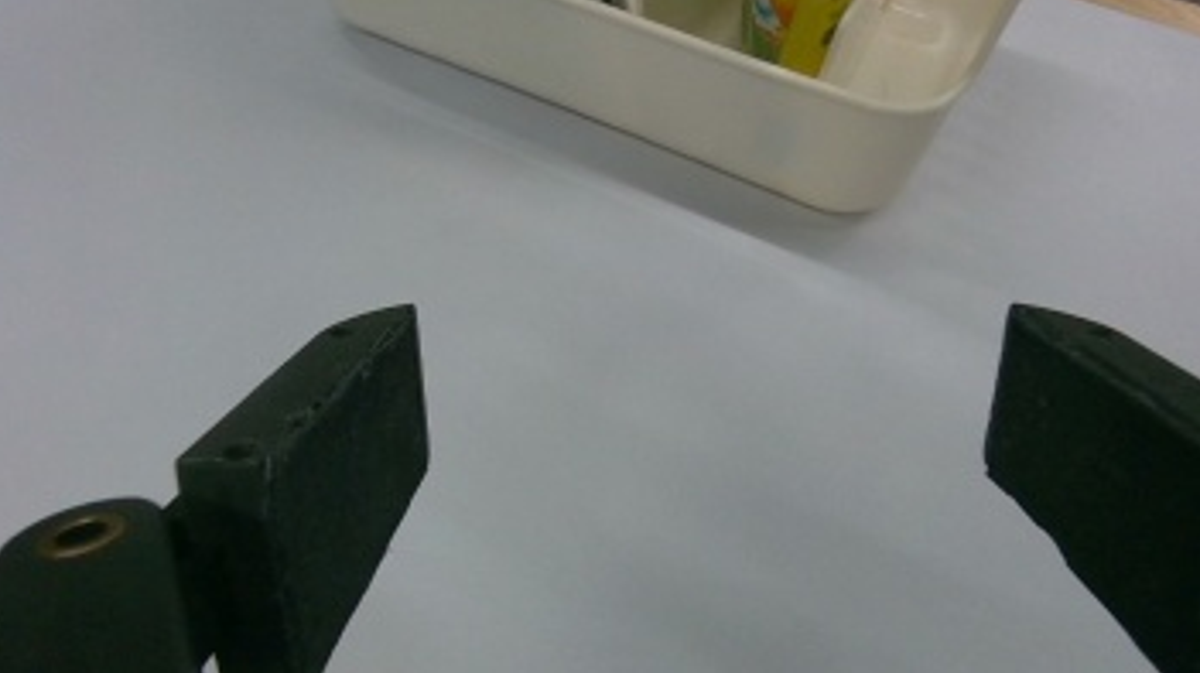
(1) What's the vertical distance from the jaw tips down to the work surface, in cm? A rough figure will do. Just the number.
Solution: 7
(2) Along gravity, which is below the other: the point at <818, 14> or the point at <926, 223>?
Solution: point at <926, 223>
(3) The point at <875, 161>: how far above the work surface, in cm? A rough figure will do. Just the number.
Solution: 3
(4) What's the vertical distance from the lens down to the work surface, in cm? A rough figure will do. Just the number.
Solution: 16
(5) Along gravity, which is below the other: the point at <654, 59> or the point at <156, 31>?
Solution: point at <156, 31>
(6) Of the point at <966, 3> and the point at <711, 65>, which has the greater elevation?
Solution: point at <711, 65>
